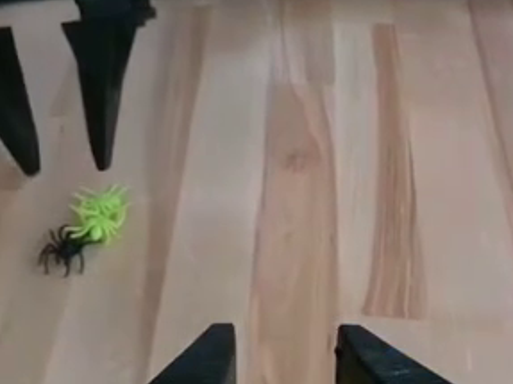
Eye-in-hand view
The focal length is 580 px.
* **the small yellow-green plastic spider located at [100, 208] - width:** 2.8 cm
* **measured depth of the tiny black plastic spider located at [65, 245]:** 30.2 cm
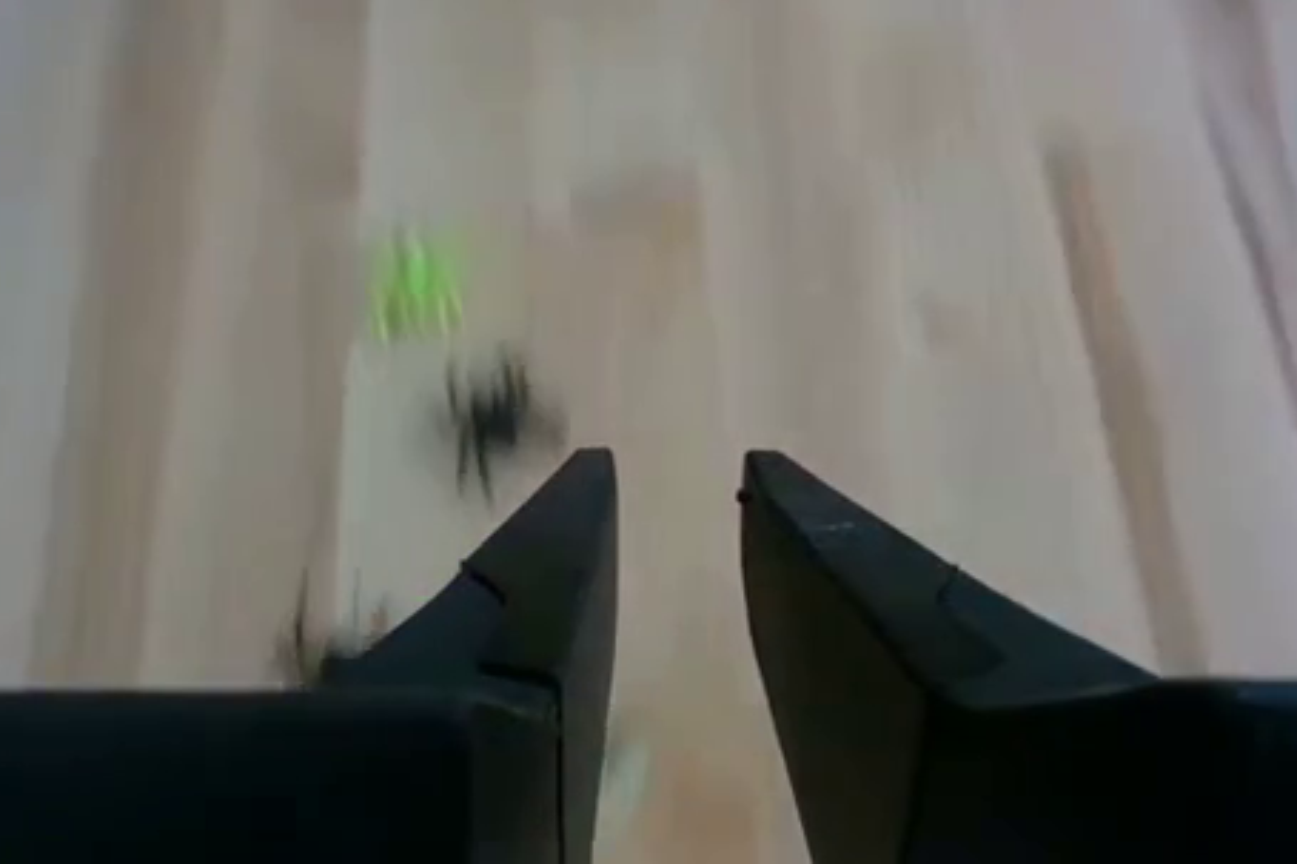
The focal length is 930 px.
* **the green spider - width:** 2.3 cm
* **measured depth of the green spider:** 23.3 cm
